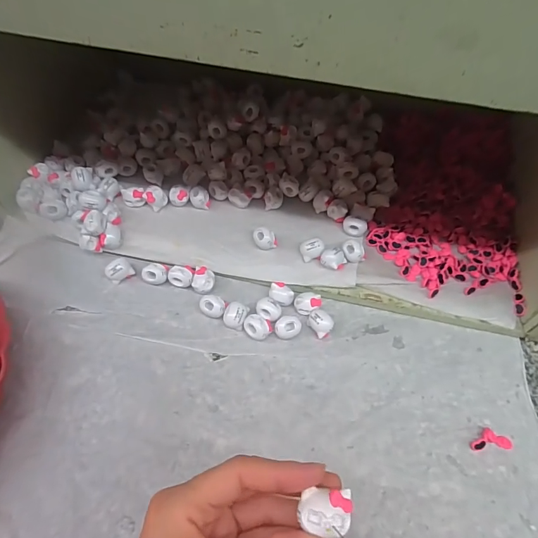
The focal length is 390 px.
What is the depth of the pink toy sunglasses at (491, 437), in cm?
32.8
